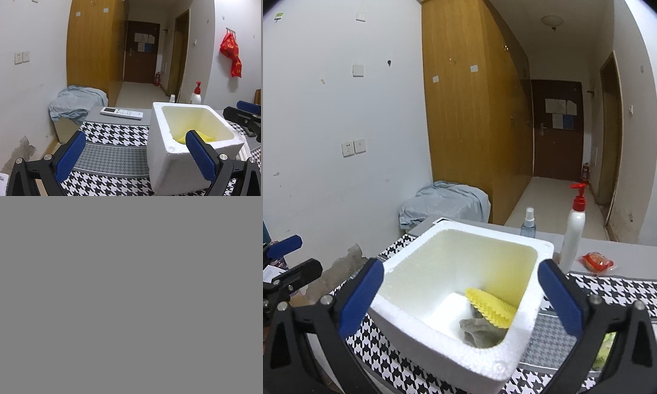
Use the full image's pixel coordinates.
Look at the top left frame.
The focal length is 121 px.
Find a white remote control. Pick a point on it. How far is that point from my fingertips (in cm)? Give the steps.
Where the fingertips would meet: pixel (135, 127), depth ≈ 13.1 cm
White remote control: pixel (121, 112), depth ≈ 54.5 cm
Ahead = object depth - fingertip depth = 54.5 - 13.1 = 41.4 cm
Right of the fingertips ≈ -6.0 cm
Down from the fingertips ≈ 4.3 cm
Total distance = √(ahead² + right² + down²) = √(41.4² + (-6.0)² + 4.3²) = 42.1 cm
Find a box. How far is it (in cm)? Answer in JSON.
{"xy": [159, 155], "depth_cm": 18.5}
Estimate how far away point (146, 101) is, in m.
2.666
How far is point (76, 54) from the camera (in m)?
1.327
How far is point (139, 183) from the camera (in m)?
0.242
